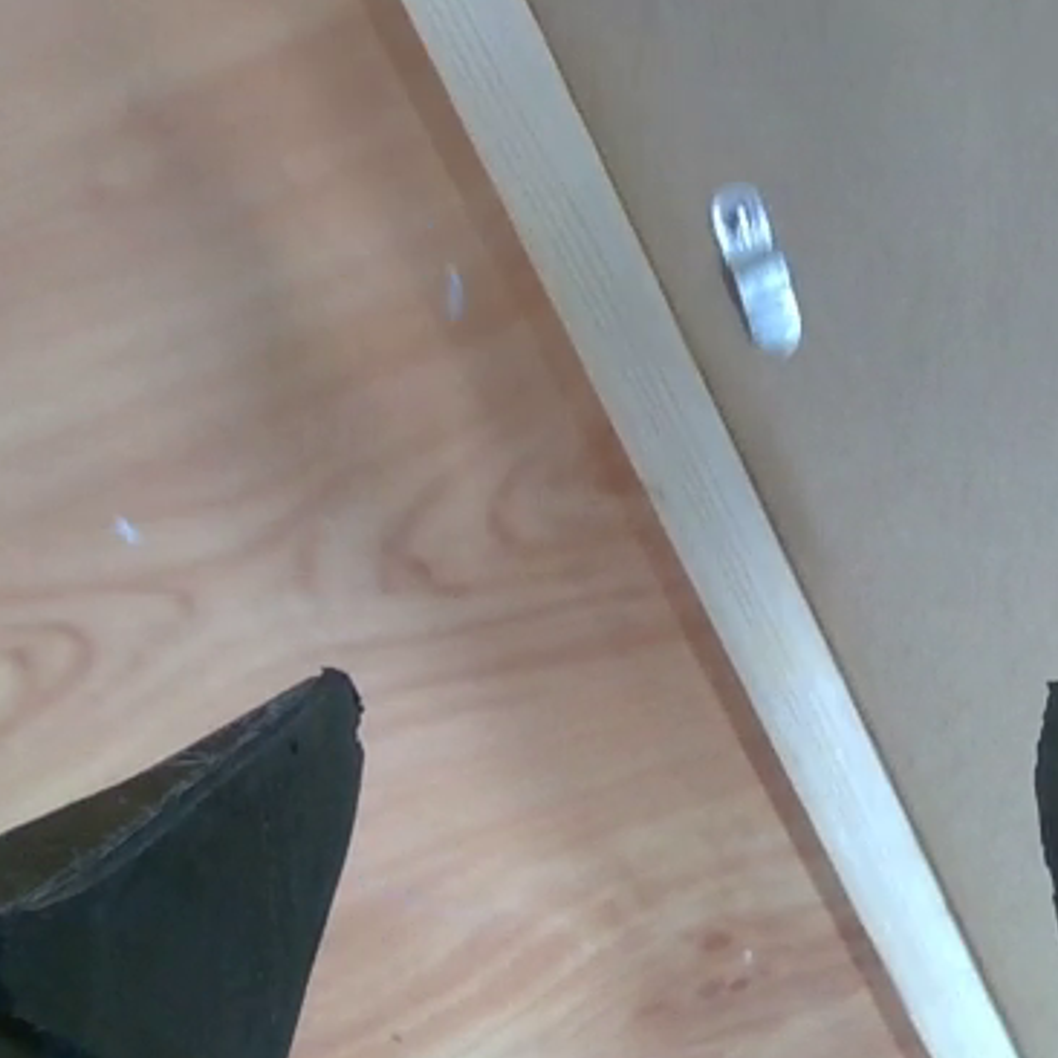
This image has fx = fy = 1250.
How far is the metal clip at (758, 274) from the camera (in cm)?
18.4
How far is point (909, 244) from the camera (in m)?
0.187
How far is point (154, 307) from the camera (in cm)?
18.5
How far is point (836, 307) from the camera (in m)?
0.191
